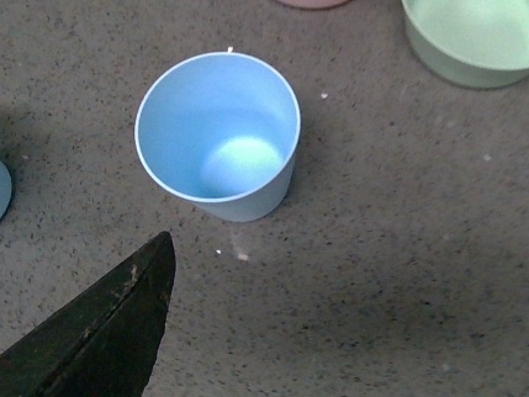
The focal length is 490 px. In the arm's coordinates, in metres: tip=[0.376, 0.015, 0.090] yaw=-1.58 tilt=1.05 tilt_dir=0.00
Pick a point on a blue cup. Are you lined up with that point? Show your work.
Blue cup: at (218, 117)
Going straight down, the gripper lands at: (341, 350)
Gap right in the image ≈ -0.071 m
Gap up in the image ≈ 0.117 m
Image right, in the arm's axes = (cos(yaw), sin(yaw)) = (cos(-1.58), sin(-1.58)) = (-0.009, -1.000)
Image up, in the arm's axes = (-sin(yaw), cos(yaw)) = (1.000, -0.009)
Move = gap right · image right + gap up · image up = -0.071 · (-0.009, -1.000) + 0.117 · (1.000, -0.009) = (0.118, 0.070) m
New position = tip + move = (0.376, 0.015) + (0.118, 0.070) = (0.494, 0.085) m
Length of the move = √(0.118² + 0.070²) = 0.137 m
Lined up (within 0.02 m)? 0.137 ≥ 0.02, so no
